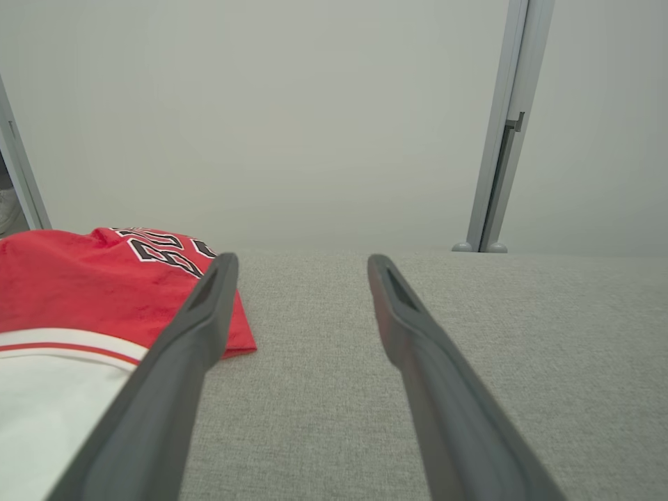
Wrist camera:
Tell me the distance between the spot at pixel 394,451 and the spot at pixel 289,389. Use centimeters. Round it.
About 8 centimeters

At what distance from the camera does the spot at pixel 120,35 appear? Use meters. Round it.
About 0.58 meters

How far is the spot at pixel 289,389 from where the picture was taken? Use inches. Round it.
About 9 inches

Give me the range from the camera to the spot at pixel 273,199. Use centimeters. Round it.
About 71 centimeters

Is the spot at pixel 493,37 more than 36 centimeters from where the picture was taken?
Yes

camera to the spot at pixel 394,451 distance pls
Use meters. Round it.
About 0.20 meters

